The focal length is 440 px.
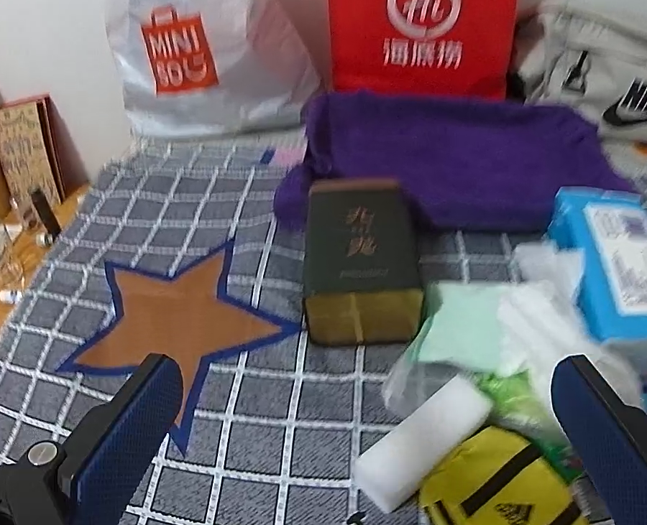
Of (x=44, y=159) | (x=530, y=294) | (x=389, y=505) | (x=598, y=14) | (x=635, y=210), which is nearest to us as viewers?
(x=389, y=505)

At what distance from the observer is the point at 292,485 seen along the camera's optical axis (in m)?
0.249

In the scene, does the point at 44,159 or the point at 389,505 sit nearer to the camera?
the point at 389,505

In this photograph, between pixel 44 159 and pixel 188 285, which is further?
pixel 44 159

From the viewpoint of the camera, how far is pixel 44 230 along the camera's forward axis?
0.682 meters

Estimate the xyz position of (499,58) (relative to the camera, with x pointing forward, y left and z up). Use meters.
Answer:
(0.472, -0.215, 0.252)

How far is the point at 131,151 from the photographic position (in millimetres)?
521

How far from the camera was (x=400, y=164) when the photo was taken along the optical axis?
467mm

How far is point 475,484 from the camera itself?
8.54 inches

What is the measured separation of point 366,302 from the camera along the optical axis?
0.283 metres

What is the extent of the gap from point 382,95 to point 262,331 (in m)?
0.335

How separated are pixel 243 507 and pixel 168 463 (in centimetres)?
5.9

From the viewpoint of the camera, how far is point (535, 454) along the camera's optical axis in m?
0.226

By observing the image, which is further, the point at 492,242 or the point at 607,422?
the point at 492,242

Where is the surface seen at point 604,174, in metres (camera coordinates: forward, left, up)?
(0.401, -0.302, 0.092)

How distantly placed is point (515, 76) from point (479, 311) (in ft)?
1.308

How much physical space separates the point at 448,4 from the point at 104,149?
66.8cm

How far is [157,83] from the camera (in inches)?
18.34

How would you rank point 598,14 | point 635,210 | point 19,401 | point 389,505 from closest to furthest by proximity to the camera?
point 389,505 < point 19,401 < point 635,210 < point 598,14

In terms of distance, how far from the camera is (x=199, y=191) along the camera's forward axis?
45.8cm

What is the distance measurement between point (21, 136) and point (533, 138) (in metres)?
0.884

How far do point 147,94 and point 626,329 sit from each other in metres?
0.541

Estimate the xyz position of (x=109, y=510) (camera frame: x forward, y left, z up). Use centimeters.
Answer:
(7.1, 4.4, -5.0)
